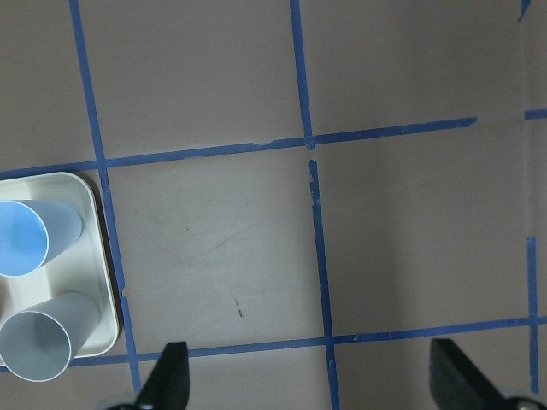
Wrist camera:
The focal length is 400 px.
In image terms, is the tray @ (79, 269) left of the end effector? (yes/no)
Yes.
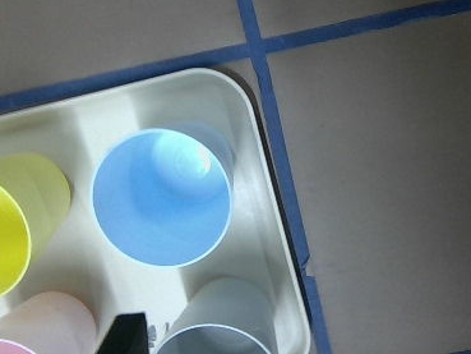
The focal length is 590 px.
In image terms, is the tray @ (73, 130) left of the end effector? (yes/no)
Yes.
